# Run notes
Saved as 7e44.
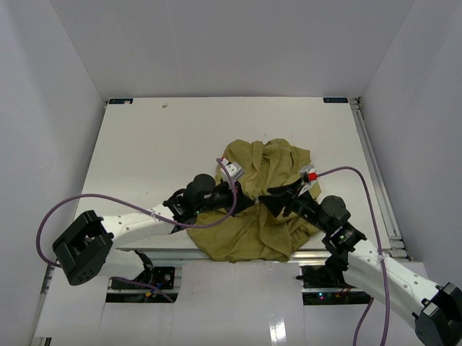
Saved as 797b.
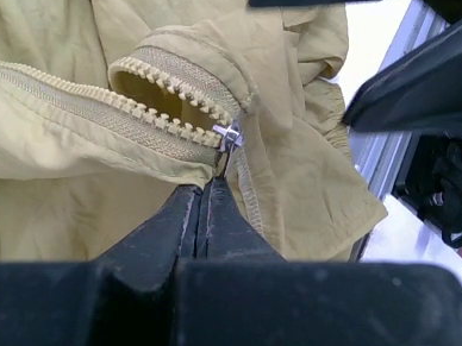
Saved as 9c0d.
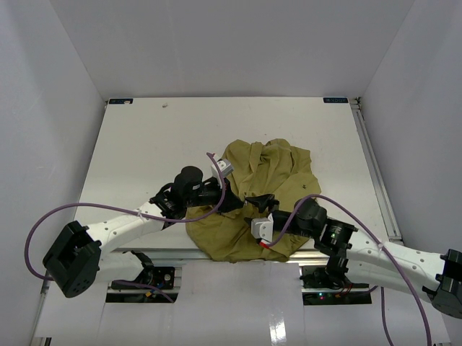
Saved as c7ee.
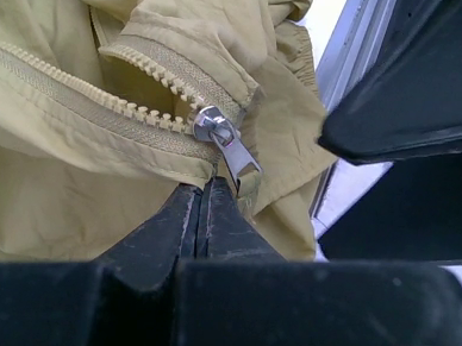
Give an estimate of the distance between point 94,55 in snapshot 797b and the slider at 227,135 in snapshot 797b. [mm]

163 mm

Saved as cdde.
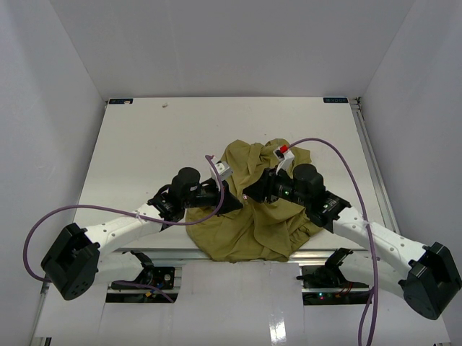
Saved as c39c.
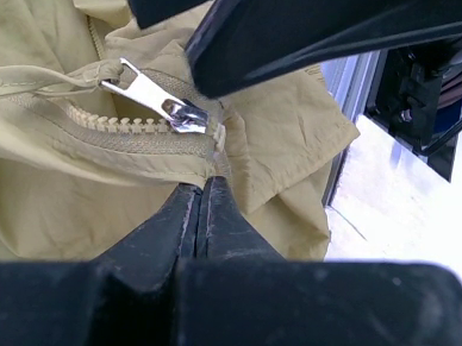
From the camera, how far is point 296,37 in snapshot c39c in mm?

104 mm

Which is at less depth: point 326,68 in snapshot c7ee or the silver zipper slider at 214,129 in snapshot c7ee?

the silver zipper slider at 214,129 in snapshot c7ee

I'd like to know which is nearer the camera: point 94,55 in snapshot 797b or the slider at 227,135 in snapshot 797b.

the slider at 227,135 in snapshot 797b

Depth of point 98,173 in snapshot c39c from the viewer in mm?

143 mm

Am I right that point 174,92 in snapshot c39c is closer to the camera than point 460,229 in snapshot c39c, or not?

yes

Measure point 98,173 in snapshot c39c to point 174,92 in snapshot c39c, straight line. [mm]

35 mm

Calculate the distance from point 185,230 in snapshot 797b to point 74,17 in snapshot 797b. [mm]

222 mm

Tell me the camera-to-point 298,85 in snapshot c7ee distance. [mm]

323 mm

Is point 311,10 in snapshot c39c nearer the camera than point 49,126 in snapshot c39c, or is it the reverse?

point 311,10 in snapshot c39c

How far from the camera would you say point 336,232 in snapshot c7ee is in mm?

161 mm

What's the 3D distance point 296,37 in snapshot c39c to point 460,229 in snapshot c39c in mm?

383 mm

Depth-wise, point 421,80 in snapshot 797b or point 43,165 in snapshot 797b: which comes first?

point 421,80 in snapshot 797b

